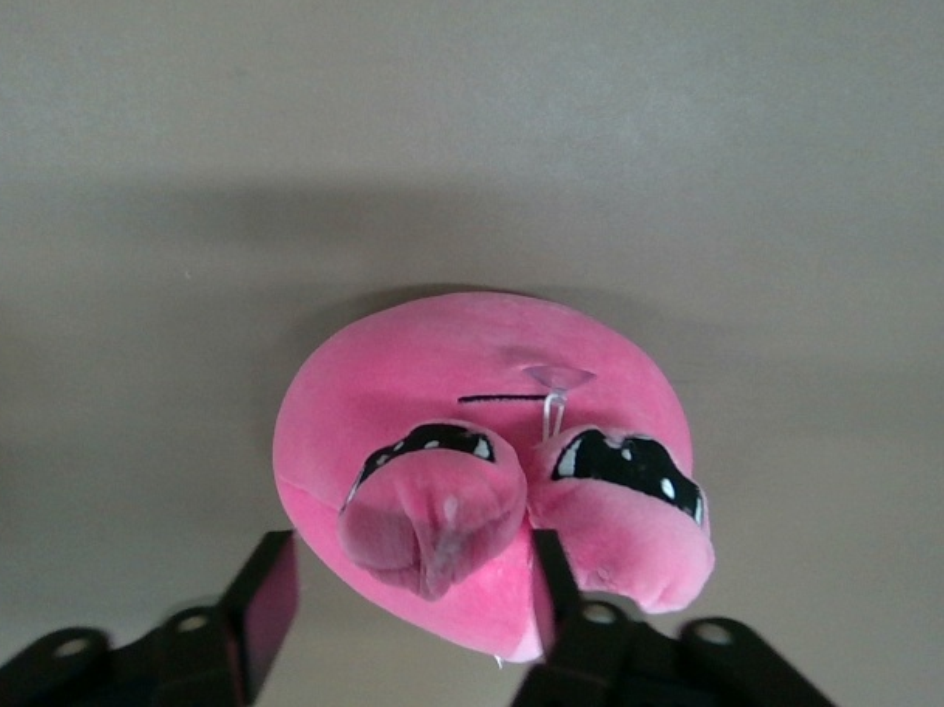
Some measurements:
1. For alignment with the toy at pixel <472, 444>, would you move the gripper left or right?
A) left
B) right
B
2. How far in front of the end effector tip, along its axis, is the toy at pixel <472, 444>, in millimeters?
12 millimeters
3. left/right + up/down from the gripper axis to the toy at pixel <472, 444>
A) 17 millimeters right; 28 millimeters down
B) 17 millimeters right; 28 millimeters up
B
